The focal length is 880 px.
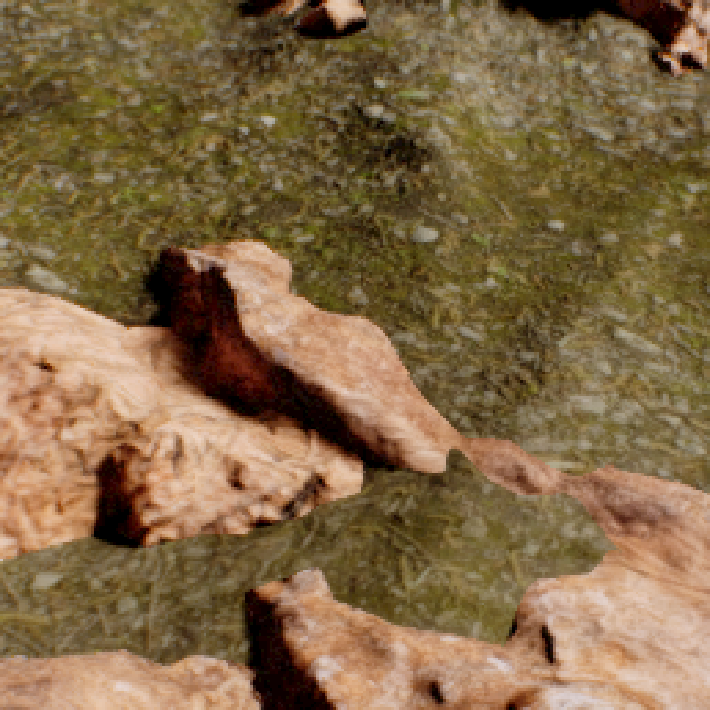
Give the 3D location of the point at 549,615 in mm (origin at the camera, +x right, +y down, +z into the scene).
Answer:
(5364, 7165, 23074)

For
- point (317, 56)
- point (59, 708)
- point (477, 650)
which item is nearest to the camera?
point (59, 708)

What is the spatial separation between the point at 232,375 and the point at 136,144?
71.8 feet

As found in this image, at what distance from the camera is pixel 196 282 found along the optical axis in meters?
38.2

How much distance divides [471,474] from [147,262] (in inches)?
803

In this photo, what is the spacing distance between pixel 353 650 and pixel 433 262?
872 inches

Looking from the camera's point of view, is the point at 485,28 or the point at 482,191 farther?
the point at 485,28

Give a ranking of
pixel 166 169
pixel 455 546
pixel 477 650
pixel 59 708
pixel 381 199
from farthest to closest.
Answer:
1. pixel 166 169
2. pixel 381 199
3. pixel 455 546
4. pixel 477 650
5. pixel 59 708

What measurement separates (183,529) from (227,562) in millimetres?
1980

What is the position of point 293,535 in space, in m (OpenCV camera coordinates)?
(-1.76, 5.66, 27.47)

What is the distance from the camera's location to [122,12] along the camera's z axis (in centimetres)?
6469

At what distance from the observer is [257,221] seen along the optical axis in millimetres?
44373

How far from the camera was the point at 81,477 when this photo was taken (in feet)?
95.0

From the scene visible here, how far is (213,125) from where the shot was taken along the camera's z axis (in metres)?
52.0

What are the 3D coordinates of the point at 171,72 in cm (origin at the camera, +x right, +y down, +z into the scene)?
(-1032, -1651, 5727)

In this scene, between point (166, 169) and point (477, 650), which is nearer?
point (477, 650)

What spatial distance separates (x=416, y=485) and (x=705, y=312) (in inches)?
651

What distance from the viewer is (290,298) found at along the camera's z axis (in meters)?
38.5

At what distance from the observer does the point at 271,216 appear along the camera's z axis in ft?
147

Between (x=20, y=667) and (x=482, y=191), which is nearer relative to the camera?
(x=20, y=667)

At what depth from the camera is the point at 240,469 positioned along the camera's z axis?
28.7 meters

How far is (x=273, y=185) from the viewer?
46.8 meters

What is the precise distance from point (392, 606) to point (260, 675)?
3.90 metres
